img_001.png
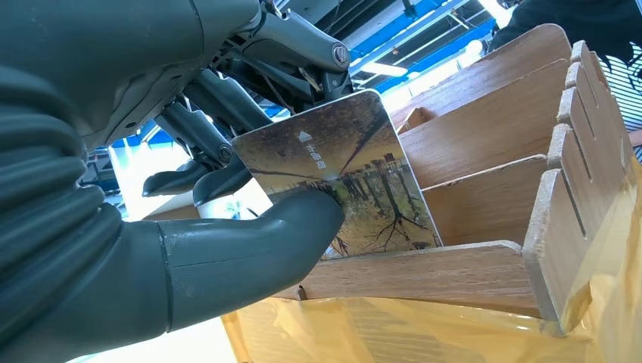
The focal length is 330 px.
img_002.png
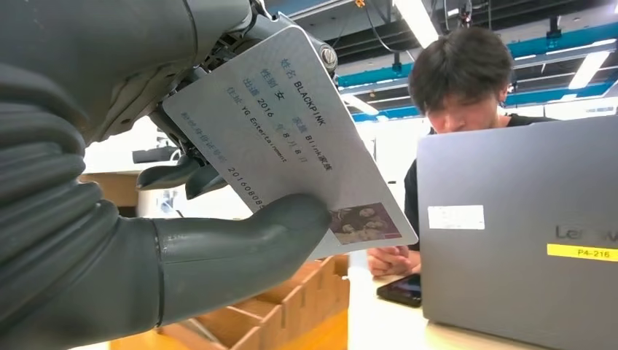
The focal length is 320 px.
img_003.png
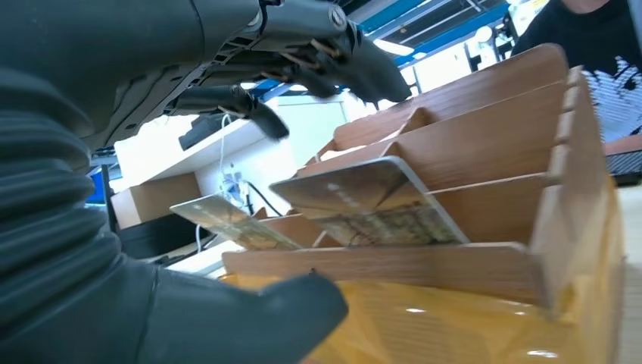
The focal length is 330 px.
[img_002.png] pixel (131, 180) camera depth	117.3 centimeters
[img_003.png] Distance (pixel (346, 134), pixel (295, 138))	27.1 centimeters
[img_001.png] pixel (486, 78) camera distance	19.2 centimeters
